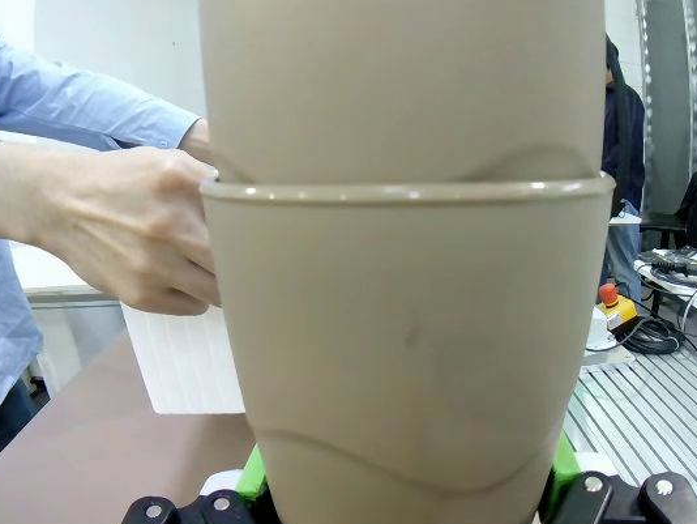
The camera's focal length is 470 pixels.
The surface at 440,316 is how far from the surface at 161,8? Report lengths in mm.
3446
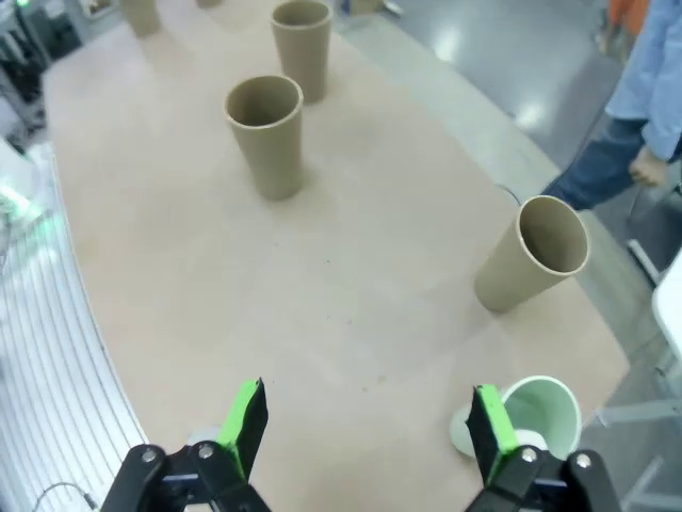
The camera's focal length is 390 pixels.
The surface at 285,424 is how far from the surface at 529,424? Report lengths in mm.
268
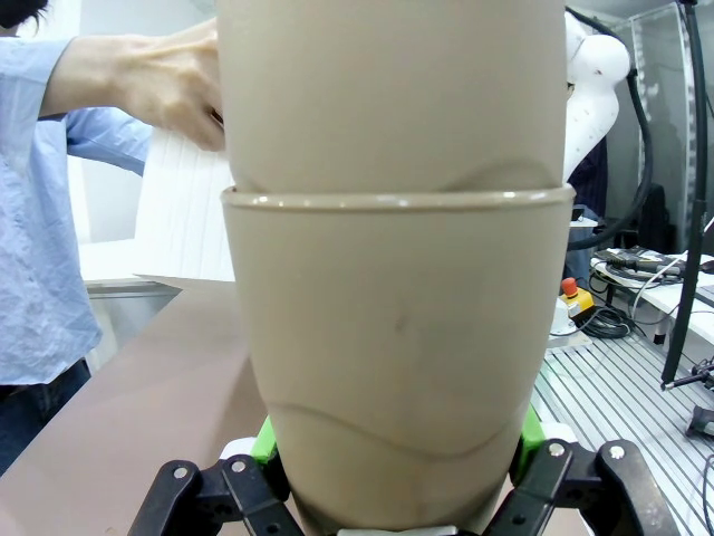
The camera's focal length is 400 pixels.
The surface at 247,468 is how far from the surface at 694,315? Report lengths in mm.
988
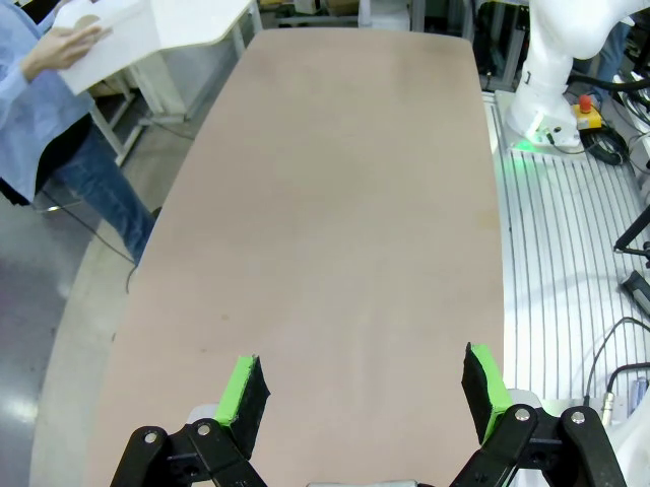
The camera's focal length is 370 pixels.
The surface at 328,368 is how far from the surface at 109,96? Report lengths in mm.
2935
